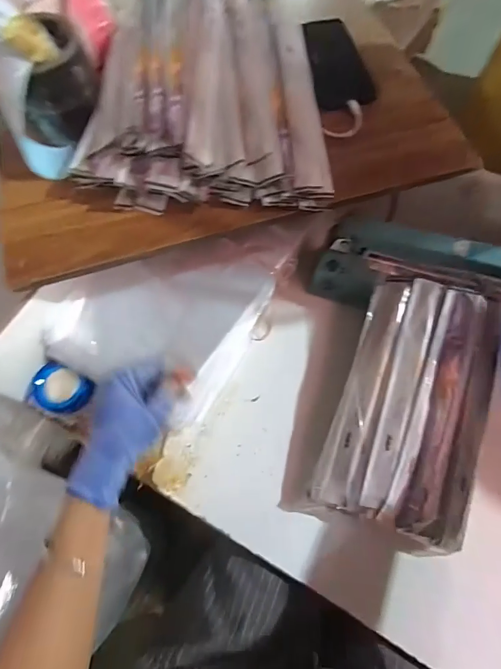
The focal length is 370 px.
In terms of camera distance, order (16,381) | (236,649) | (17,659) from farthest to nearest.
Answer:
(16,381)
(236,649)
(17,659)

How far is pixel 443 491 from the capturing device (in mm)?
395

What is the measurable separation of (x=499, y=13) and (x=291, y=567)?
227.1 centimetres

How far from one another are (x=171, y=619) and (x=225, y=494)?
0.183 metres

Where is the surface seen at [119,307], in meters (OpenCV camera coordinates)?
(-0.165, -0.034, 0.473)

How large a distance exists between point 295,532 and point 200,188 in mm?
405

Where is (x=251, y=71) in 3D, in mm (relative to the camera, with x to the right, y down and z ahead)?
(2, -311, 443)

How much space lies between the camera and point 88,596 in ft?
1.011

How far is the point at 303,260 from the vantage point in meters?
0.563

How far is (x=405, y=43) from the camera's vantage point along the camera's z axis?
126.6 cm

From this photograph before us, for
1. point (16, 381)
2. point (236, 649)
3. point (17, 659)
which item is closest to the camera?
point (17, 659)

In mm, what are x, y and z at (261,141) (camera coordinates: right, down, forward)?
(12, -207, 402)

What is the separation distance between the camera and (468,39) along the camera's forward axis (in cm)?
172.6

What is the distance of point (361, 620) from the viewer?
0.406 metres

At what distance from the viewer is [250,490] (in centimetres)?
45.8

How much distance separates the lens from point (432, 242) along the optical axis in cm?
44.5

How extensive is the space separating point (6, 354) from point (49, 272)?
121mm

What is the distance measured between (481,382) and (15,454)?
0.666 m

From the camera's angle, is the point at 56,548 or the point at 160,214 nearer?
the point at 56,548

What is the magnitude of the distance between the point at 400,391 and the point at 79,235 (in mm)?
392

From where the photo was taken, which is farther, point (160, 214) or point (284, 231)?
point (284, 231)

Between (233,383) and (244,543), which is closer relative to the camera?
(244,543)

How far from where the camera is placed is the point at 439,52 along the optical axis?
183.3 cm
